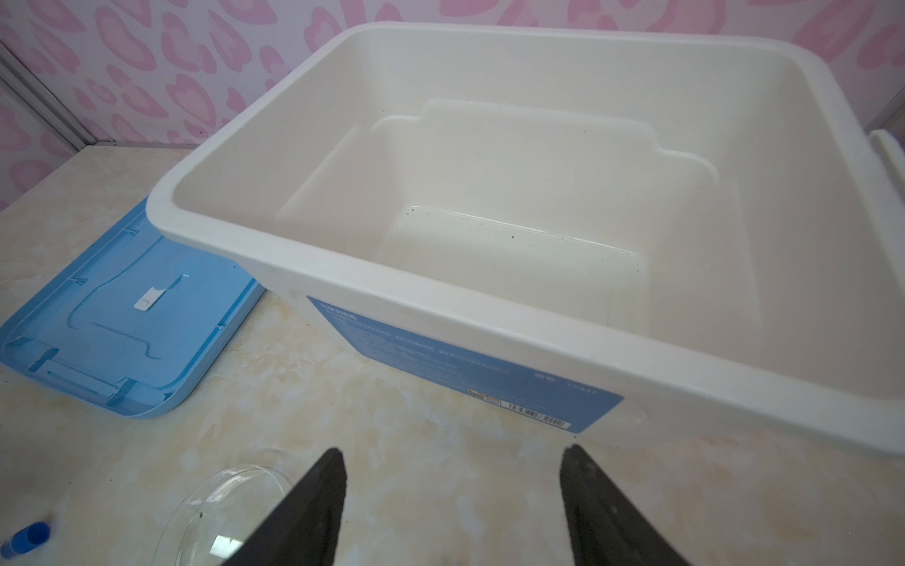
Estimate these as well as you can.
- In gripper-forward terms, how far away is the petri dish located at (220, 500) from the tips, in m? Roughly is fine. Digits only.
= 0.09
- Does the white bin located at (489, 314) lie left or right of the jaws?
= right
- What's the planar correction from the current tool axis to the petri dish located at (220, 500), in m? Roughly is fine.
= 0.17 left / 0.16 down
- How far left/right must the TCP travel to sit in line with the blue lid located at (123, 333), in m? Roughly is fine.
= 0.33 left
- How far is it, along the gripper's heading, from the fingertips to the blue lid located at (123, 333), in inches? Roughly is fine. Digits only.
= 8
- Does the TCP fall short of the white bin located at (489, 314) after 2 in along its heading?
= No.
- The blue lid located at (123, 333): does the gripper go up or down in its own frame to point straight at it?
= down
